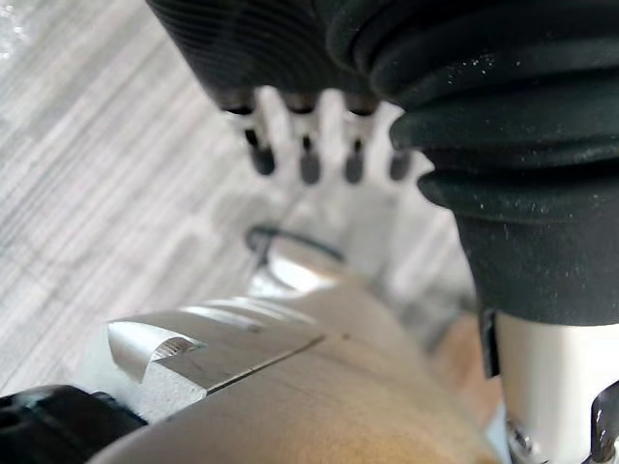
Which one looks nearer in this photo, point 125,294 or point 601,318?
point 601,318

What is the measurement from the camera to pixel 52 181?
0.452 m

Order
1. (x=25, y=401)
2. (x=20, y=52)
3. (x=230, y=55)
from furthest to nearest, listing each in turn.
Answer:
(x=20, y=52) > (x=25, y=401) > (x=230, y=55)

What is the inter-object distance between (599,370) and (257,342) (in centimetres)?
9.7

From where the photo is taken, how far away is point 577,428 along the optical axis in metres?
0.082

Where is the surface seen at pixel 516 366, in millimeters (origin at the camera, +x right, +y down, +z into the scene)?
(54, 35, 81)

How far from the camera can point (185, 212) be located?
19.06 inches

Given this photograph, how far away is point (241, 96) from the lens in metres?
0.114

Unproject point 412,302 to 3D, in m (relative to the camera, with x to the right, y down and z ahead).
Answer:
(0.178, 0.116, 0.557)

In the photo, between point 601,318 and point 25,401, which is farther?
point 25,401

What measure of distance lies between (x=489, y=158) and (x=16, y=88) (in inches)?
26.36

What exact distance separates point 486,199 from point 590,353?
0.141 ft

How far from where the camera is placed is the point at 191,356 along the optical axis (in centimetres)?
9.4

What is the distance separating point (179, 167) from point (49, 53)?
0.259 meters

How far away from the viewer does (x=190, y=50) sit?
88 millimetres

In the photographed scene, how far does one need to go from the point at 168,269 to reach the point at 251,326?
427 millimetres

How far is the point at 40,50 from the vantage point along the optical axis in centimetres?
44.5

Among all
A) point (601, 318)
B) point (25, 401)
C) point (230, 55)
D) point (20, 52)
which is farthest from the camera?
point (20, 52)

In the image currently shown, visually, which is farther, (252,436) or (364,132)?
(364,132)

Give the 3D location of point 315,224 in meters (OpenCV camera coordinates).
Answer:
(-0.006, -0.030, 0.521)

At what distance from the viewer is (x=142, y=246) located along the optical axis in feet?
1.559

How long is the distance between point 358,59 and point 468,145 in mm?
31

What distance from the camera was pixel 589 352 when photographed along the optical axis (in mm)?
64
